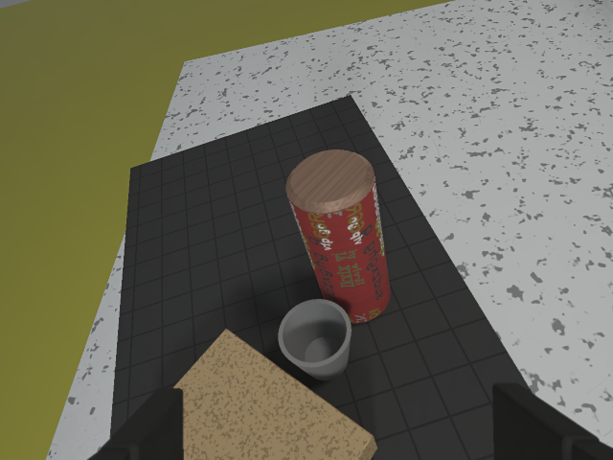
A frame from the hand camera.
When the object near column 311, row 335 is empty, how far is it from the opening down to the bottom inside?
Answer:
1.5 inches
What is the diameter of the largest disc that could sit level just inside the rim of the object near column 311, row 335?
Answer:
1.7 inches
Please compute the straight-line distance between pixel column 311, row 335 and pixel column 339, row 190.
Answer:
5.2 inches
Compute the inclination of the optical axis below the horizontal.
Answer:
47 deg
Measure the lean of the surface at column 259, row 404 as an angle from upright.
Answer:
90 deg
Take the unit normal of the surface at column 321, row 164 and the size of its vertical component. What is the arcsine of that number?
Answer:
90 deg
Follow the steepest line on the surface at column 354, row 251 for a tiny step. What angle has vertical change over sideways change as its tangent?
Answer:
90 deg
